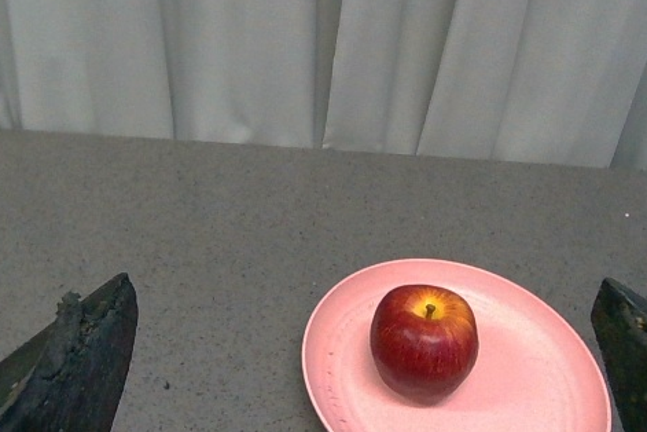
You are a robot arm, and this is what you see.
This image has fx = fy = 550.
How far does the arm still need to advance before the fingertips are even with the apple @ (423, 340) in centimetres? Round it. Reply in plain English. The apple @ (423, 340) is 19cm ahead.
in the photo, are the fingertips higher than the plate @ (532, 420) Yes.
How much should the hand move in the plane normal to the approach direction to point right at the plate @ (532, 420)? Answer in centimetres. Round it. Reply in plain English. It's 15cm right and 27cm down in the gripper's frame.
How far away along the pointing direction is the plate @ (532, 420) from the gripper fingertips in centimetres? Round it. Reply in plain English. Something like 18cm.
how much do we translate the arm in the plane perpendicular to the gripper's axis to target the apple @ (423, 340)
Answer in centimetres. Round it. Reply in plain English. Roughly 7cm right and 20cm down.
